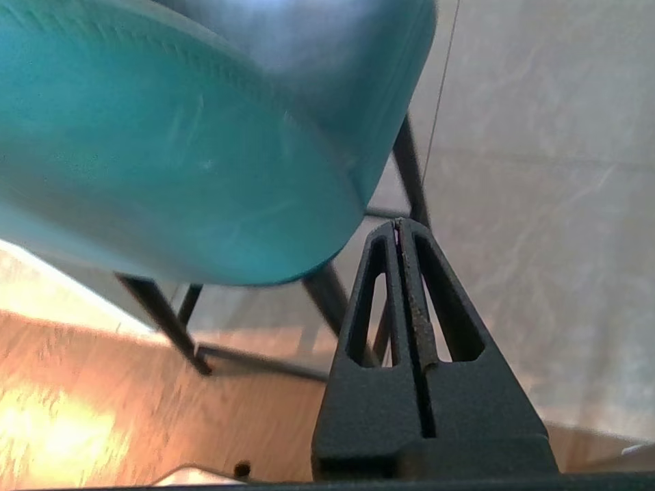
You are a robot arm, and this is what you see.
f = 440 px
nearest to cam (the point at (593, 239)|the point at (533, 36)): point at (593, 239)
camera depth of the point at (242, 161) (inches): 9
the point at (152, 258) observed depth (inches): 12
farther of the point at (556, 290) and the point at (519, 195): point at (519, 195)
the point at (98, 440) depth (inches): 36
